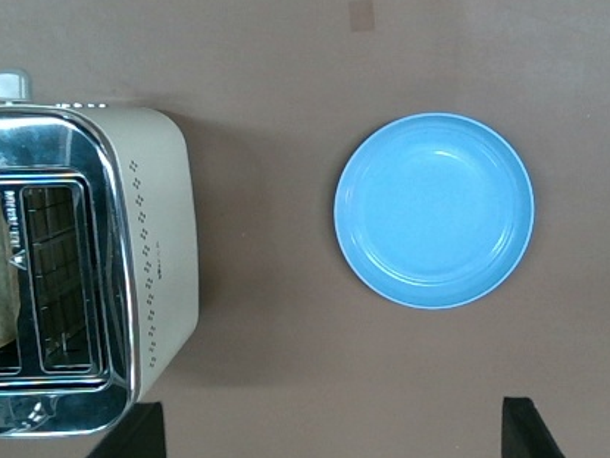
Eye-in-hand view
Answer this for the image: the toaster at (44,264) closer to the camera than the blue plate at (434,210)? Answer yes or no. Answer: Yes.
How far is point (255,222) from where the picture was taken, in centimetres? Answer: The distance between the lens and point (255,222) is 59.7 cm.
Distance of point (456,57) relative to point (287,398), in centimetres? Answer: The real-world distance between point (287,398) and point (456,57) is approximately 40.2 cm.
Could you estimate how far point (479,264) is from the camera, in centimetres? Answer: The distance from the camera to point (479,264) is 57.2 cm.
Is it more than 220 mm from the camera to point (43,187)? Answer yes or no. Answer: Yes.
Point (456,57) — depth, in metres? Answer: The distance from the camera to point (456,57) is 0.542 m.
